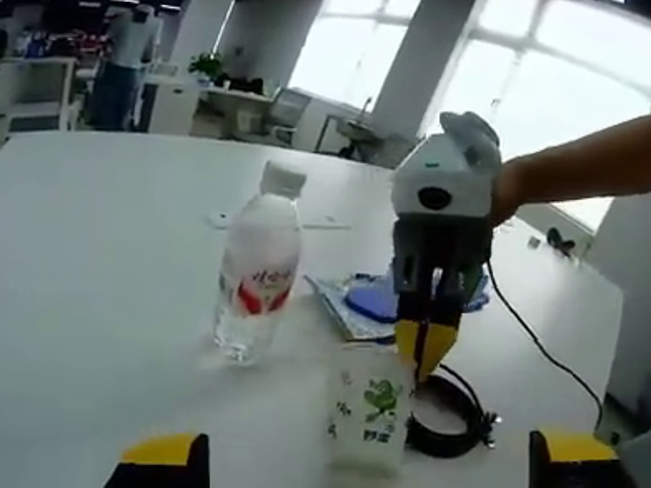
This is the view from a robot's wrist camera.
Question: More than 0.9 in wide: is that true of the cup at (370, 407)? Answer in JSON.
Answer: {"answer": true}

